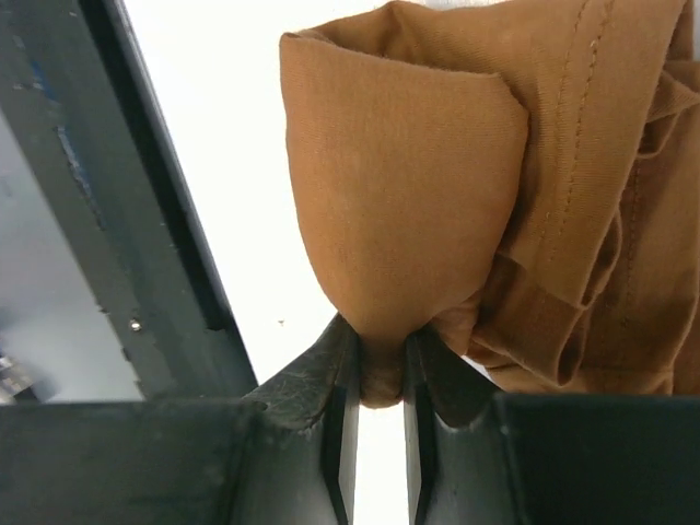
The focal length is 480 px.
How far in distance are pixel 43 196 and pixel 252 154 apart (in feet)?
0.733

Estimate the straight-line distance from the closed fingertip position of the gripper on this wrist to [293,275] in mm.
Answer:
68

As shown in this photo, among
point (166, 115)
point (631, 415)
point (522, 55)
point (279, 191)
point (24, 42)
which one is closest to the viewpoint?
point (631, 415)

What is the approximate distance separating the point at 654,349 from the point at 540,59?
74 mm

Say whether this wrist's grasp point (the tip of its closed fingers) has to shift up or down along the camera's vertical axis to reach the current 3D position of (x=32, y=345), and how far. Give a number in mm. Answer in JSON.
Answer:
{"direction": "down", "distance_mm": 77}

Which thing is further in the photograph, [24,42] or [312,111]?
[24,42]

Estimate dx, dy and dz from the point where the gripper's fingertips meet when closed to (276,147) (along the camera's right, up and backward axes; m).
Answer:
(-0.037, 0.060, -0.028)

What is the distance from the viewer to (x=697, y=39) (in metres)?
0.089

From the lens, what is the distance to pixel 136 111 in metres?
0.231

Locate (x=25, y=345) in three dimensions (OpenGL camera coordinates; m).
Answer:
(-0.380, -0.097, -0.590)

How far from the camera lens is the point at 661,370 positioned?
108mm

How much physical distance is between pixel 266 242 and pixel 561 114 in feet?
0.471

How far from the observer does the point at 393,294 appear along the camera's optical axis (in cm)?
10.8

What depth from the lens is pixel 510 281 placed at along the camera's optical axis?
115 mm

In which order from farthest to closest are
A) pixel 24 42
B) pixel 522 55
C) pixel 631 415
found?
pixel 24 42, pixel 522 55, pixel 631 415

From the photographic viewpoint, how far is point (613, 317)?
111 mm

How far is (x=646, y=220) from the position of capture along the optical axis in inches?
3.93

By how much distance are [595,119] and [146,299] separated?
0.953ft

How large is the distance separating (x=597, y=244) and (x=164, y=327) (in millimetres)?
283

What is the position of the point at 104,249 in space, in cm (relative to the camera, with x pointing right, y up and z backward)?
(-15.3, 0.8, -31.1)

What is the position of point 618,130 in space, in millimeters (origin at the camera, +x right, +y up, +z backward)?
(49, 24, -82)

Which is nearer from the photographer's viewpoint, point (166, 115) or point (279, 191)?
point (279, 191)

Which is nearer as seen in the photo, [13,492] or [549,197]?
[13,492]

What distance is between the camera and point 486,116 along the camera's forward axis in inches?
3.54

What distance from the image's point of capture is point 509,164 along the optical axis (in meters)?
0.096

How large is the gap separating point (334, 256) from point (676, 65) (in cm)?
8.0

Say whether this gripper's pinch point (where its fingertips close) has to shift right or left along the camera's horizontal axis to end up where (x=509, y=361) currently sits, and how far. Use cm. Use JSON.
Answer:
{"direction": "right", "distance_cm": 3.3}
